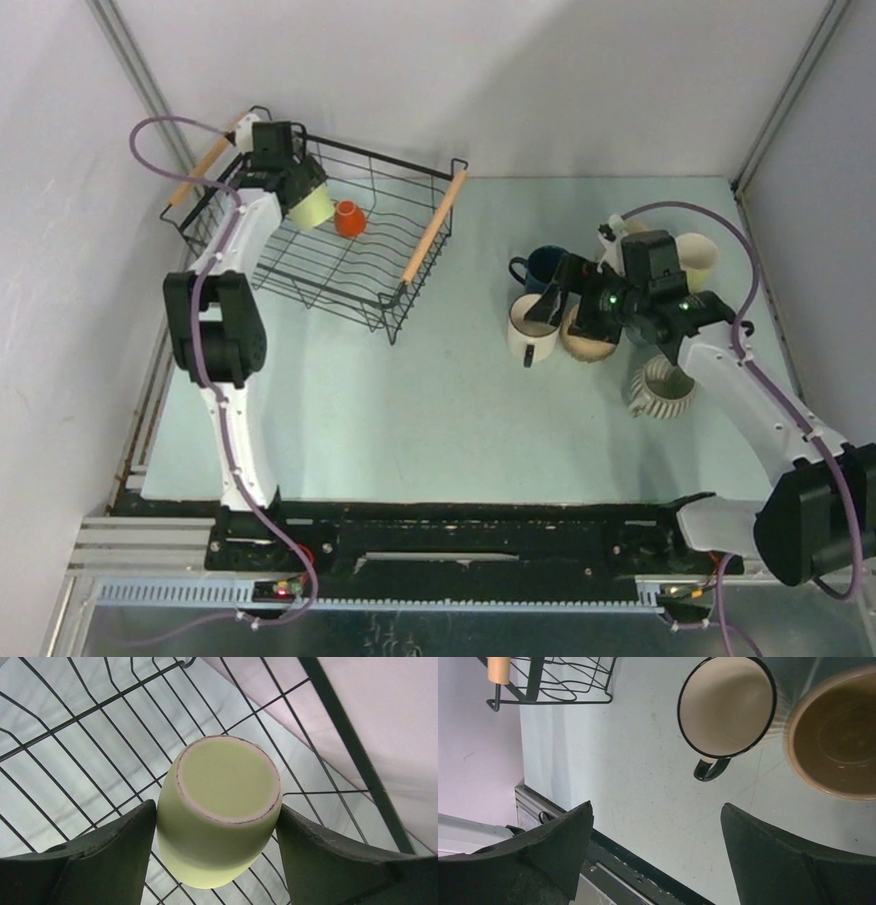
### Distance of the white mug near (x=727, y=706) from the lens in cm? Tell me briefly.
The white mug near (x=727, y=706) sits about 27.4 centimetres away.

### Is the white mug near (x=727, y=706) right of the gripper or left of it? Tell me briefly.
The white mug near (x=727, y=706)? right.

